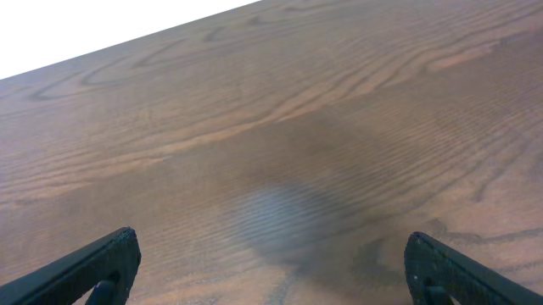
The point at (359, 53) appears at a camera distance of 41.5 cm.
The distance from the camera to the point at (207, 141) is 35.7 cm.
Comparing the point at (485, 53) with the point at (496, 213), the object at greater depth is the point at (485, 53).
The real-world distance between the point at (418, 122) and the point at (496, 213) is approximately 12.2 cm.
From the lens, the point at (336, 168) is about 30.3 cm away.
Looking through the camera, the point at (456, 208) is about 25.7 cm away.
